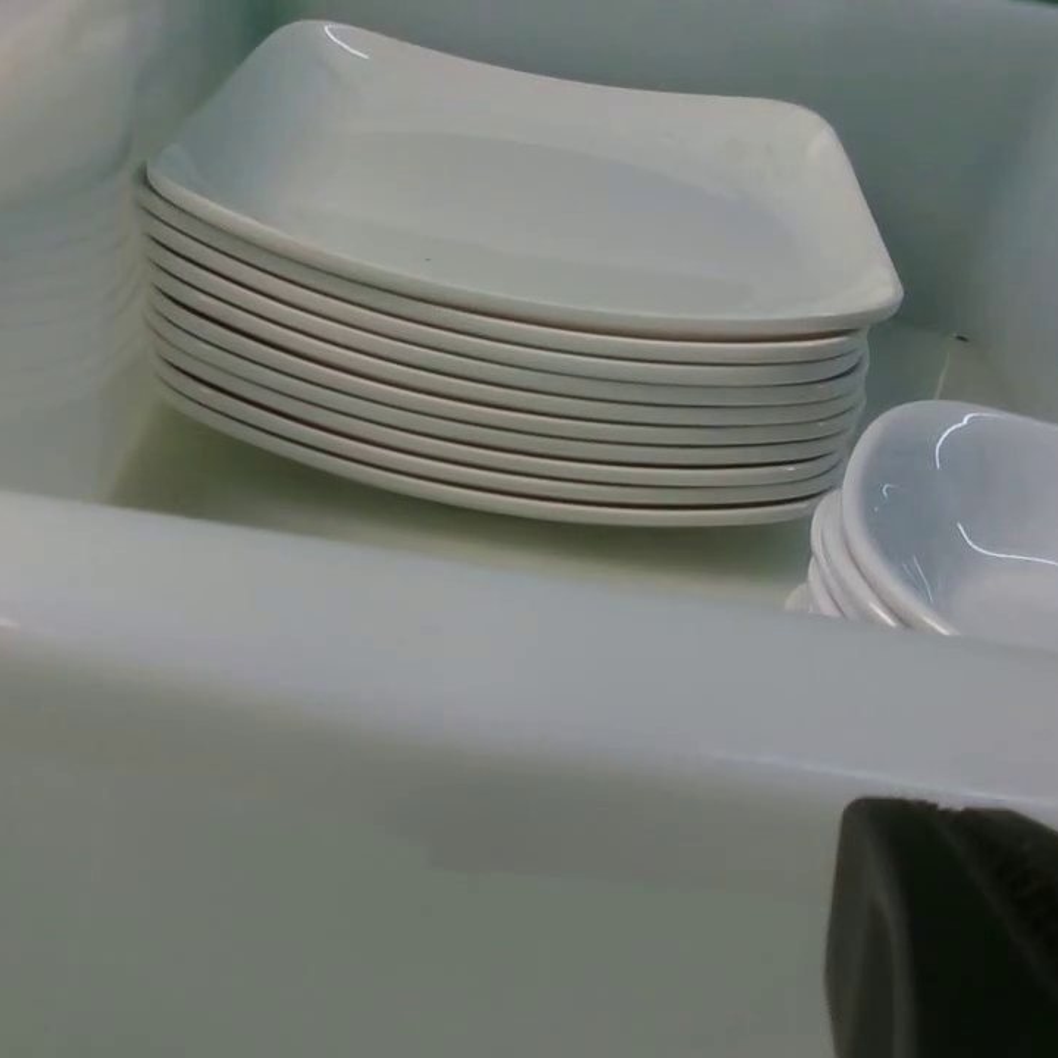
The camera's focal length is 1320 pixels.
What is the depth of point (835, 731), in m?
0.140
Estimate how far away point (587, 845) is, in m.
0.141
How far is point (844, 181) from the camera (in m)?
0.501
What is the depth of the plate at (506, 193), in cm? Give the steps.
Physical span ≈ 23.7 cm
Edges: (181, 128), (885, 251)
Apparent span = √((885 − 181)² + (251 − 128)²) = 715 px
Depth = focal length × physical span / apparent span = 1320 × 23.7 / 715 = 43.8 cm
